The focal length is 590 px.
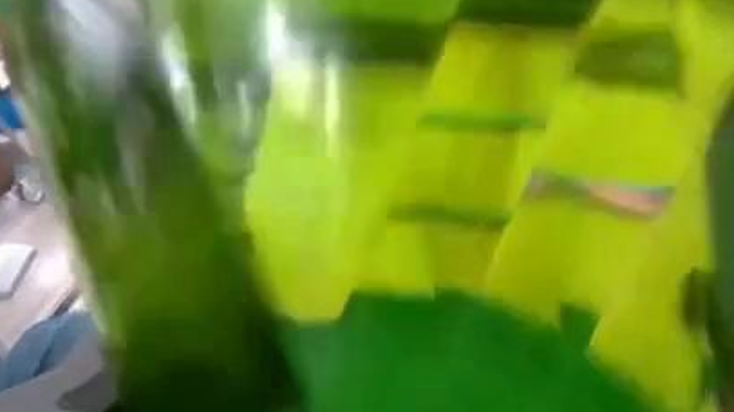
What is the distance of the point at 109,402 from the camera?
2.51 inches

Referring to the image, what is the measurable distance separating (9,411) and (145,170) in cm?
2.8

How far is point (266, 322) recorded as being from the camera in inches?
2.47

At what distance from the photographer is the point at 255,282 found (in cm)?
6.2

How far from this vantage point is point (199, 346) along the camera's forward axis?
64mm

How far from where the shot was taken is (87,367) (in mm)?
71

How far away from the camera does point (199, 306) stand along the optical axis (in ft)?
0.207

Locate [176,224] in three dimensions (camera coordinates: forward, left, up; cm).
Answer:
(6.1, 2.0, -0.2)

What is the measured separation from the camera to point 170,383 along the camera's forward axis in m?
0.065

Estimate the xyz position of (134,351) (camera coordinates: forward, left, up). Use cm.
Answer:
(6.5, 2.5, -1.6)

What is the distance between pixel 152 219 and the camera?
61 mm

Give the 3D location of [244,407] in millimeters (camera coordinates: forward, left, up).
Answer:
(65, 13, -22)

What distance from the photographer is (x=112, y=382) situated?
6.7 centimetres
